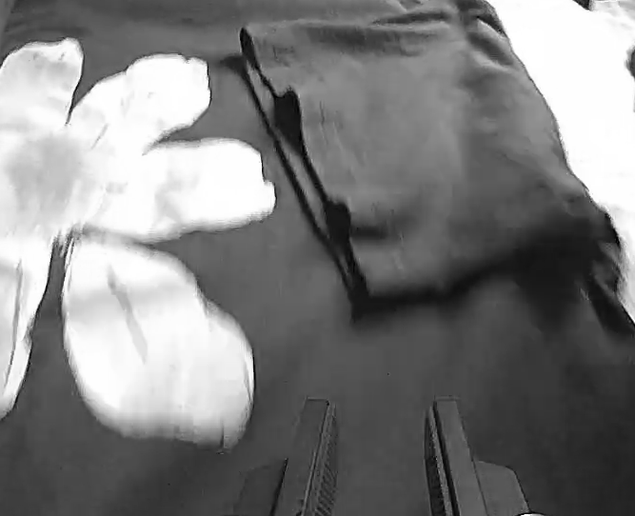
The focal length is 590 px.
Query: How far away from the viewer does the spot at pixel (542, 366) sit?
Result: About 19 cm
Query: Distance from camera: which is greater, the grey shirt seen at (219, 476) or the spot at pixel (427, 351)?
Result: The spot at pixel (427, 351)
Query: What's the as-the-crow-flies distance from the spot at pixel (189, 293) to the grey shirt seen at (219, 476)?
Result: About 6 cm
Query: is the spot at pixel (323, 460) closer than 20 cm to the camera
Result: Yes
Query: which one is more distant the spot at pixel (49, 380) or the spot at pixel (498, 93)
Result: The spot at pixel (498, 93)
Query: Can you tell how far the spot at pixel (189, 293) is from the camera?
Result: About 19 cm
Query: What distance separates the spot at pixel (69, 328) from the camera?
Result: About 18 cm
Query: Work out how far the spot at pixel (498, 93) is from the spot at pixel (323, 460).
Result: About 21 cm
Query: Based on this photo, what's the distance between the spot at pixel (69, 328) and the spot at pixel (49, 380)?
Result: About 2 cm
